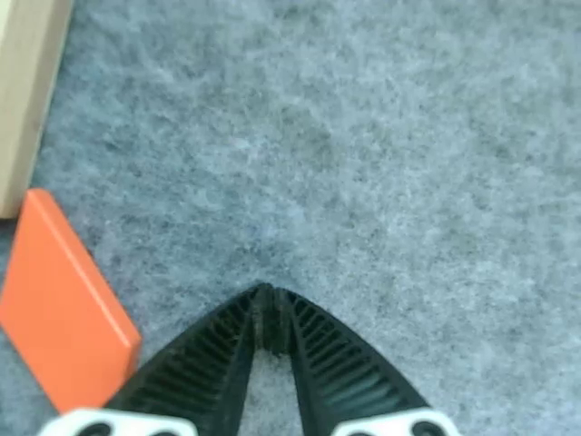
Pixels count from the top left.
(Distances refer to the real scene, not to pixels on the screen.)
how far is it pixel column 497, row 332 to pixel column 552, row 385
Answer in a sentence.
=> The 3D distance between pixel column 497, row 332 and pixel column 552, row 385 comes to 29mm.
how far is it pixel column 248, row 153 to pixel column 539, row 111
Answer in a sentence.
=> The 3D distance between pixel column 248, row 153 and pixel column 539, row 111 comes to 100mm.
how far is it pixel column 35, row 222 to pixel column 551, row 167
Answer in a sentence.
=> The 3D distance between pixel column 35, row 222 and pixel column 551, row 167 comes to 165mm.
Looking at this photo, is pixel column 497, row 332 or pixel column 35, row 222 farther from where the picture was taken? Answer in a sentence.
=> Between pixel column 497, row 332 and pixel column 35, row 222, the more distant from the lens is pixel column 497, row 332.
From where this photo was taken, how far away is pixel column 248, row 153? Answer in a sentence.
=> From the viewpoint of this photo, pixel column 248, row 153 is 136mm away.
